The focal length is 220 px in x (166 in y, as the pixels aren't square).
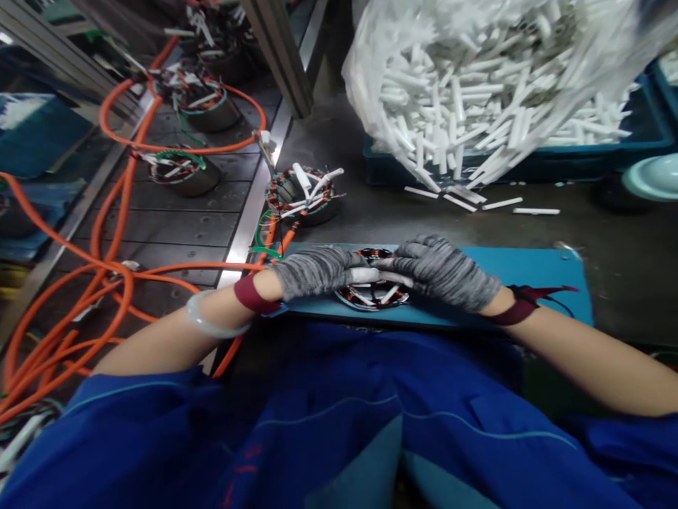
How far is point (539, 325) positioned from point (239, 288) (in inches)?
11.36

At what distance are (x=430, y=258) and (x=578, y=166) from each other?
1.167 feet

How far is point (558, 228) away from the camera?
360mm

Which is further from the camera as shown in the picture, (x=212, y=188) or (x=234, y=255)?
(x=212, y=188)

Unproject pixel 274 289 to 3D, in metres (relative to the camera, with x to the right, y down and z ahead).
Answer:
(-0.060, 0.042, 0.204)

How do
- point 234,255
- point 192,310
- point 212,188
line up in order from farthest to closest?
point 212,188 → point 234,255 → point 192,310

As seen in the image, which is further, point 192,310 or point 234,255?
point 234,255

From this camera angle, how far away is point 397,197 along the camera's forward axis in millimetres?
409

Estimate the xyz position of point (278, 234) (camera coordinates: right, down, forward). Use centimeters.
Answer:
(-11.4, -4.9, 41.5)

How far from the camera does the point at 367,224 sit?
399mm

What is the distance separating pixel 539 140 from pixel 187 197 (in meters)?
0.64

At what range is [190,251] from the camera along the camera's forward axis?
1.506 feet

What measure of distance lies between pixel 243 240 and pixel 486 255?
1.411 feet

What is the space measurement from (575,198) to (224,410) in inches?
26.00

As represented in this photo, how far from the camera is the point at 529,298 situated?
0.23 meters

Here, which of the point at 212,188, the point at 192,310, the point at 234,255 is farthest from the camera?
the point at 212,188

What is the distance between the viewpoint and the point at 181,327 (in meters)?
0.22

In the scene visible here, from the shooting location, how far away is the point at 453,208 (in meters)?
0.39

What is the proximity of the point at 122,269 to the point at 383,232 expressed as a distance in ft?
1.63

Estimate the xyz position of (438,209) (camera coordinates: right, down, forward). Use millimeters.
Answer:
(174, -104, 389)

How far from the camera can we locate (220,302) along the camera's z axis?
0.22 meters

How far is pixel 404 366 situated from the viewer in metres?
0.30
